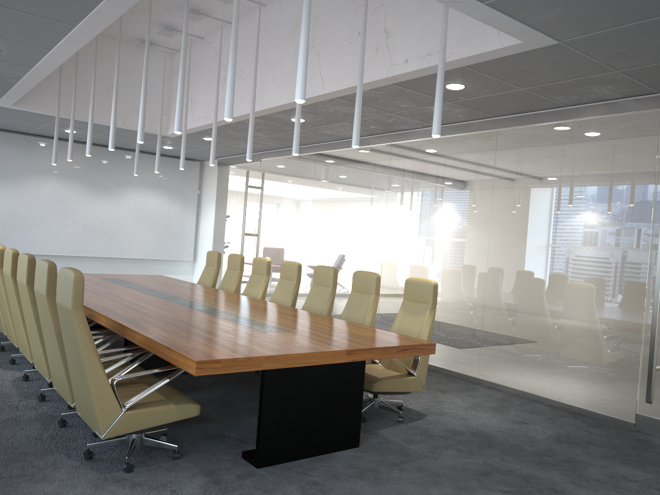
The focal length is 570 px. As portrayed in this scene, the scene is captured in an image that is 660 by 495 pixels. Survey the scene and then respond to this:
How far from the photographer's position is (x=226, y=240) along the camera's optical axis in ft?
43.5

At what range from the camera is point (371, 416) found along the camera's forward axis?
18.9 feet

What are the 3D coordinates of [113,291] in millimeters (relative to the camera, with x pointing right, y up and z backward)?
(-2733, -548, -7202)

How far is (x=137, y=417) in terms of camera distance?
4.00 m

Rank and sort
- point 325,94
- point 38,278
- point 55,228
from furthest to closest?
point 55,228
point 325,94
point 38,278

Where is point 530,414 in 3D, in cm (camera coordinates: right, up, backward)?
(220, -183, -626)

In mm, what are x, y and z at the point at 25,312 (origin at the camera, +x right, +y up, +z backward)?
(-2855, -607, -5359)

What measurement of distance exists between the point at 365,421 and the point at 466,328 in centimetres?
270

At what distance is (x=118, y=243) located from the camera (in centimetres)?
1322

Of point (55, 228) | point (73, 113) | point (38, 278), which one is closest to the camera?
point (38, 278)

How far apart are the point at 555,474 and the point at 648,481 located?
746 mm

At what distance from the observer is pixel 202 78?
9.61 m

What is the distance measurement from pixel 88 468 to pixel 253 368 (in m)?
1.38

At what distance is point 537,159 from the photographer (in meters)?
6.99

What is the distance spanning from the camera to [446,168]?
26.7 ft

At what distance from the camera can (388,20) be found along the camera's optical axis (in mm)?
6041

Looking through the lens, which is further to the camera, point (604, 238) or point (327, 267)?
point (327, 267)

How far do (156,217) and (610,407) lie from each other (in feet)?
35.2

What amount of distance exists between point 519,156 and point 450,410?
10.7 ft

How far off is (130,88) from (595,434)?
9041 mm

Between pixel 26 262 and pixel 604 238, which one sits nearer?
pixel 26 262

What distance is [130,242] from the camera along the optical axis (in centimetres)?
1340
